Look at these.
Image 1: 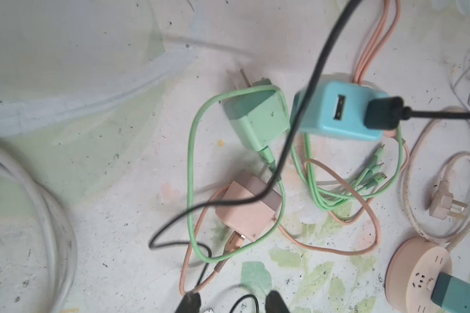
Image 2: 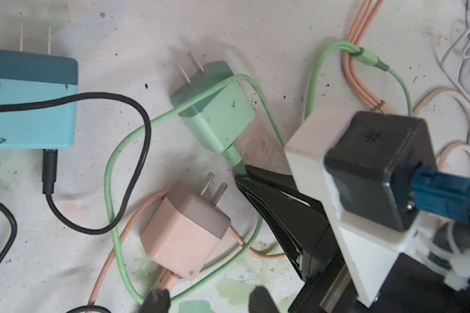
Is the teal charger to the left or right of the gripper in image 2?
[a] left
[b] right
[a]
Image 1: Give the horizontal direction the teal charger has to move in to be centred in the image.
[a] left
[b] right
[a]
